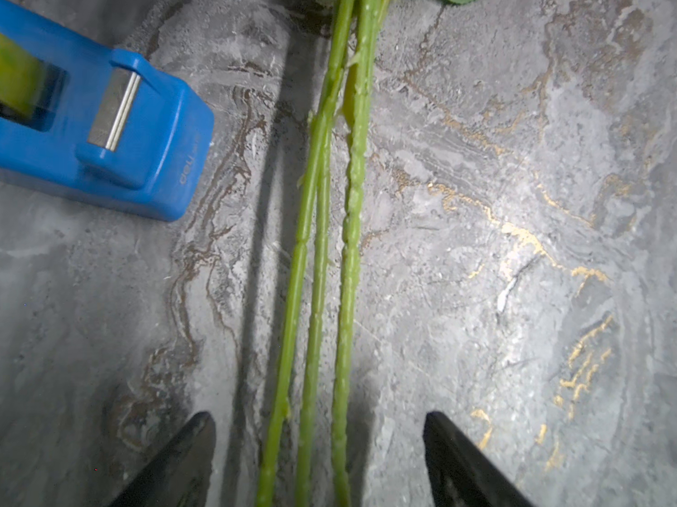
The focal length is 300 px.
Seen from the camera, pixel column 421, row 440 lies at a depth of 12.4 centimeters.
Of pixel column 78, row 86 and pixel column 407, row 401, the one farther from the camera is pixel column 407, row 401.
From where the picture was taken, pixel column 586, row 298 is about 12.9 centimeters away.
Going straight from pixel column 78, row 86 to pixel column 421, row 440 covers 17.1 centimeters.
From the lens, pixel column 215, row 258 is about 12.4 centimeters away.
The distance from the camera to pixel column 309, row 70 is 12.8 centimeters.
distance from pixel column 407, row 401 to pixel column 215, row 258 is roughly 9.4 centimeters
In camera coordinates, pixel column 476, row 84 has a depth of 13.1 centimeters.
